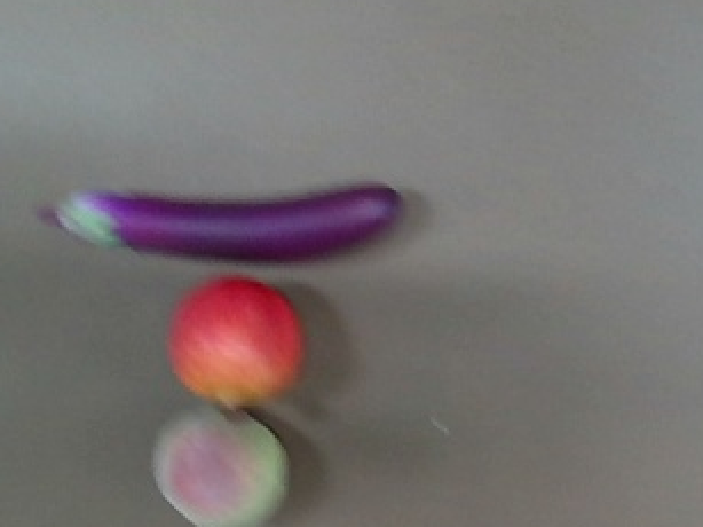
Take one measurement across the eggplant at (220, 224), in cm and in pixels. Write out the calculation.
True size ≈ 3.7 cm
Edge pixels: (220, 199), (222, 258)
Apparent size = √((222 − 220)² + (258 − 199)²) = 59 px
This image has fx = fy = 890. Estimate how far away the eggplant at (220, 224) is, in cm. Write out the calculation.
Distance from the camera = focal length × true size ÷ apparent size = 890 × 3.7 ÷ 59 = 55.8 cm
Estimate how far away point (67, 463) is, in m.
0.638
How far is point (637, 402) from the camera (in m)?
0.538
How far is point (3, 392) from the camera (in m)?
0.639
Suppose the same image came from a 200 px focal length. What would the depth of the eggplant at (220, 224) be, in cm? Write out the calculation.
Distance from the camera = focal length × true size ÷ apparent size = 200 × 3.7 ÷ 59 = 12.5 cm
